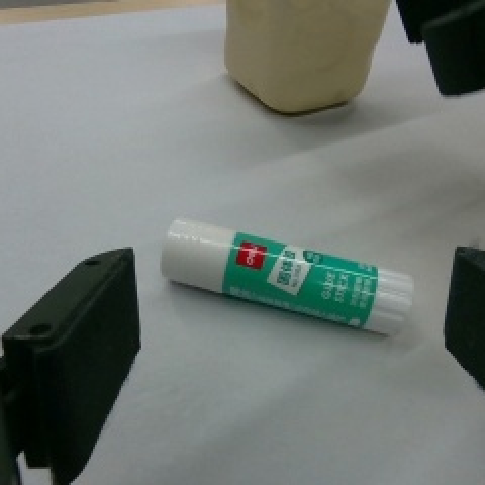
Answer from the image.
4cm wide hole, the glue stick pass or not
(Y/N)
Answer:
Y
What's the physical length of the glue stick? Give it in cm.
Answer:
9.6
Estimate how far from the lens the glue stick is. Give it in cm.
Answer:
16.7
